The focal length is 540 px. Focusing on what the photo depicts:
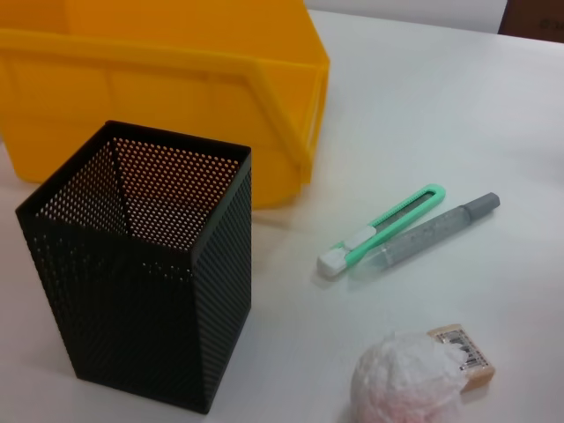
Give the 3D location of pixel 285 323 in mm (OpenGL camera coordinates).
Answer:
(6, -62, -302)

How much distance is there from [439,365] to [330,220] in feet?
0.53

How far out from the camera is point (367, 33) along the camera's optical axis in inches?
24.60

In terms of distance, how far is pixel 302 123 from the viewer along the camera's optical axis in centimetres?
35.9

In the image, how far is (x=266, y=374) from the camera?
0.28 m

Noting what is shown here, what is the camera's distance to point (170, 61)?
0.29m

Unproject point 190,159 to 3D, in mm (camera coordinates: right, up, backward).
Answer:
(-40, 26, -254)

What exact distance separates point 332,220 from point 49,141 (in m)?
0.20

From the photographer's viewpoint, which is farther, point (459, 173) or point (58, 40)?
point (459, 173)

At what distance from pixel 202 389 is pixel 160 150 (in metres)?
0.11

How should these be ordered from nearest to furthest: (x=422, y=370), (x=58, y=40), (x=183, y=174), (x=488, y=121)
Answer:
1. (x=422, y=370)
2. (x=183, y=174)
3. (x=58, y=40)
4. (x=488, y=121)

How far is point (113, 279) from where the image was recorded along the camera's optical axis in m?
0.21

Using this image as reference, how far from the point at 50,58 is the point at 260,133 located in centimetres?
12.6

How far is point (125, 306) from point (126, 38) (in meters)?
0.27

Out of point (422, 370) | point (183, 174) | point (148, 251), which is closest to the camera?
point (148, 251)

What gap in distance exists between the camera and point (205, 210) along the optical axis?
270 mm

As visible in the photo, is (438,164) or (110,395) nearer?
(110,395)

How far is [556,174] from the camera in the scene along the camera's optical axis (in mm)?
423

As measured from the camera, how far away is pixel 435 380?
22.2 cm

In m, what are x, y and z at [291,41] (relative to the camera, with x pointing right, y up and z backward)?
(0.012, 0.131, -0.411)

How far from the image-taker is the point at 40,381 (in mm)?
271

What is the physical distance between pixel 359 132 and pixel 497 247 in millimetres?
157

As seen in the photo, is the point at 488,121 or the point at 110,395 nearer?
the point at 110,395
